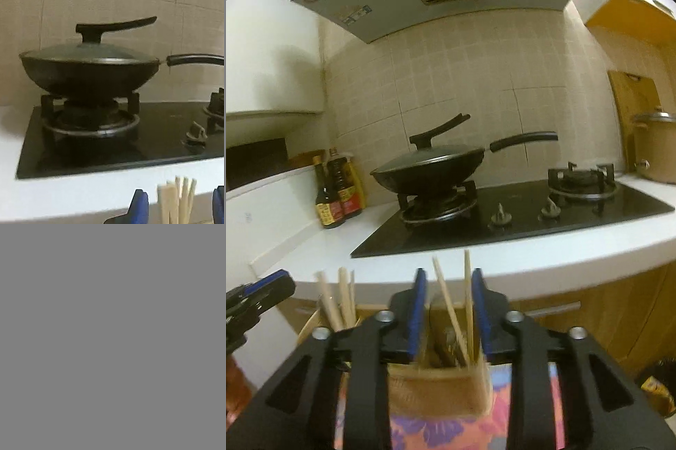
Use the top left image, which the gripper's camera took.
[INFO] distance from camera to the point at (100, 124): 51.6 centimeters.
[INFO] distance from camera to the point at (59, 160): 38.1 centimeters.
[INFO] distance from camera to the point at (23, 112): 69.2 centimeters.
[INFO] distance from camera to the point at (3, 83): 76.9 centimeters.
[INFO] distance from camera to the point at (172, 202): 16.4 centimeters.
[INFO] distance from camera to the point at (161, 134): 49.9 centimeters.
